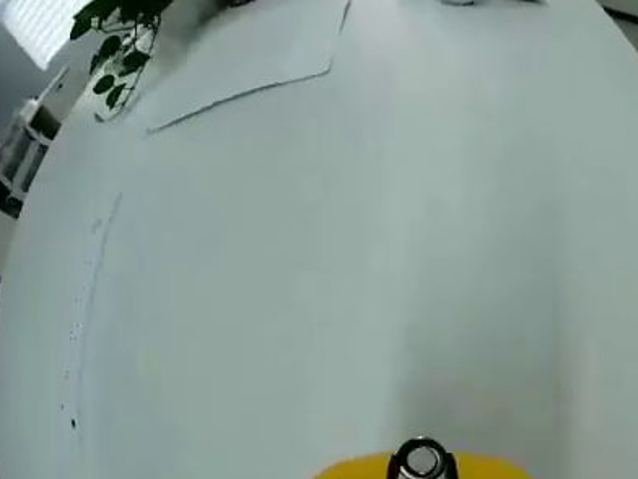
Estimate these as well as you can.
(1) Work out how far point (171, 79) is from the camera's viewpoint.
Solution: 0.463 meters
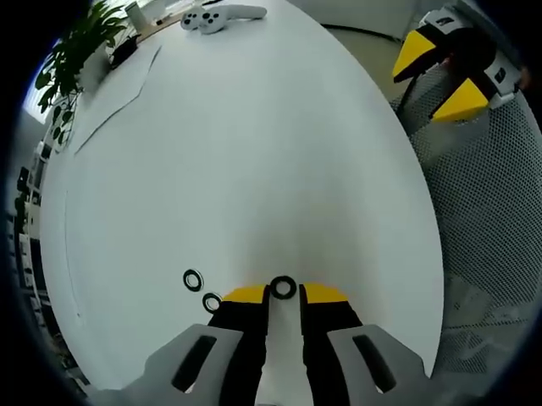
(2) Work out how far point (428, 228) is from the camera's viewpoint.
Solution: 0.123 meters
